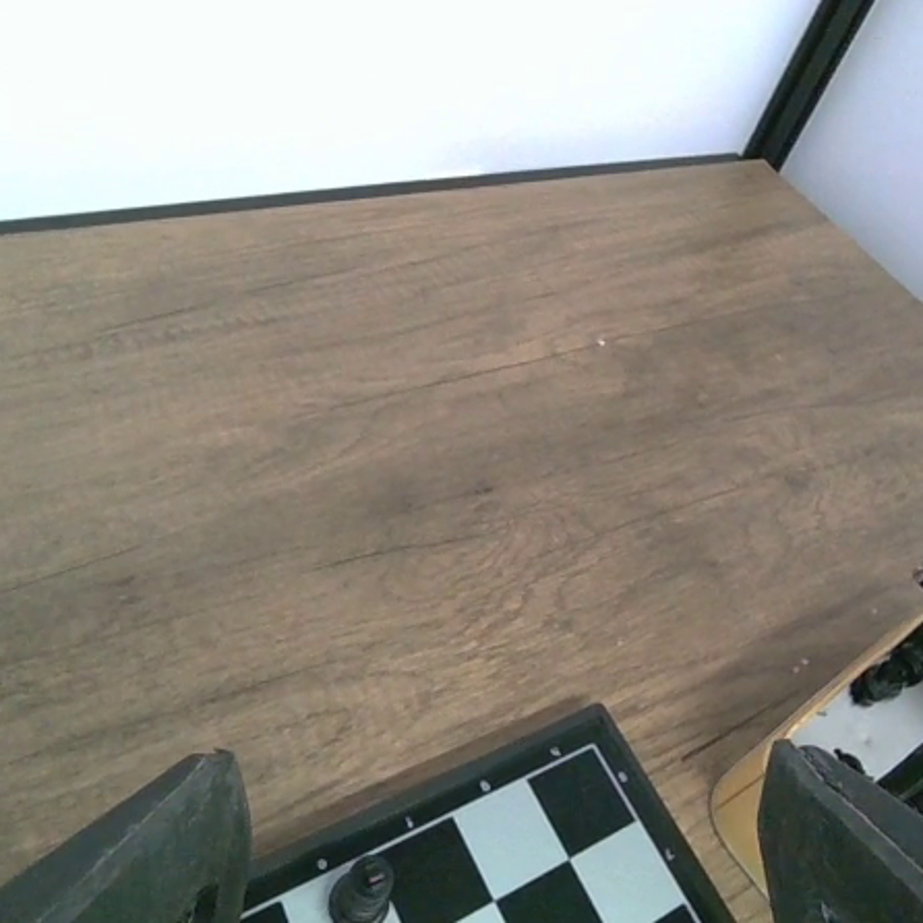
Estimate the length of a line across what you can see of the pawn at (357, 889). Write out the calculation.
Actual size ≈ 1.8 cm
Edge pixels: (343, 875), (384, 916)
Size in pixels = √((384 - 343)² + (916 - 875)²) = 58 px
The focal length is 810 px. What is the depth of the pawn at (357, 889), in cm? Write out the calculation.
Distance = focal length × actual size / size in pixels = 810 × 1.8 / 58 = 25.1 cm
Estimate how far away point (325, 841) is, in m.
0.27
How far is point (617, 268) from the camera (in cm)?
55.8
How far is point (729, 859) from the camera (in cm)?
32.1
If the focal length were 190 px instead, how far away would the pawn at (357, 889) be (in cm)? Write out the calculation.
Distance = focal length × actual size / size in pixels = 190 × 1.8 / 58 = 5.9 cm
